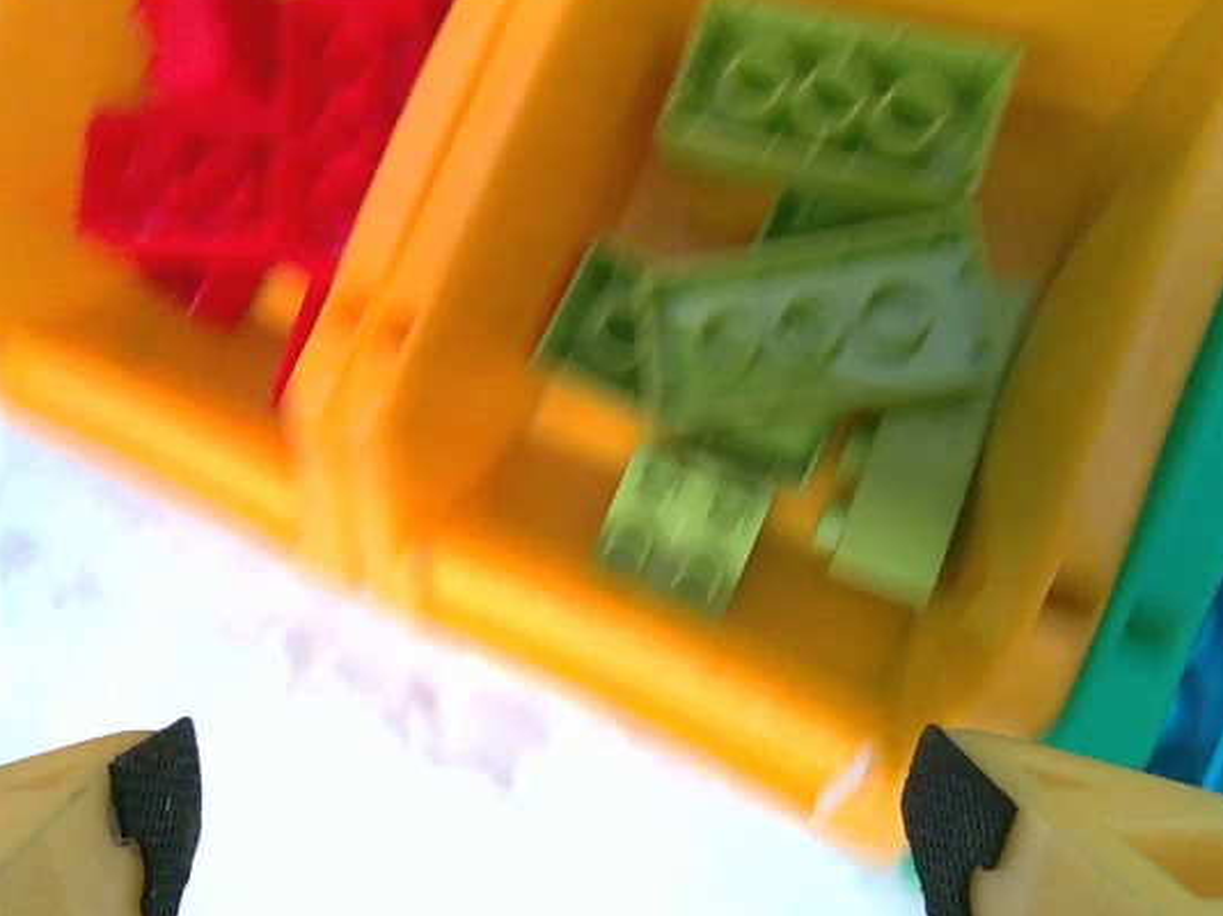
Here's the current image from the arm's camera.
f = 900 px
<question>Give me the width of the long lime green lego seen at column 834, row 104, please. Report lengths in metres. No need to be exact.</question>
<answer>0.04 metres</answer>
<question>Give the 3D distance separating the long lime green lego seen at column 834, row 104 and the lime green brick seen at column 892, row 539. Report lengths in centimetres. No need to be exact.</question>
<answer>It comes to 9 centimetres.</answer>
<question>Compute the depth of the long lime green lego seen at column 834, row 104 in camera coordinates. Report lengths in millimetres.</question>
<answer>About 186 millimetres from the camera.</answer>
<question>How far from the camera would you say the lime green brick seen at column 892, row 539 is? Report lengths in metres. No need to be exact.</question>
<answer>It's 0.17 metres away.</answer>
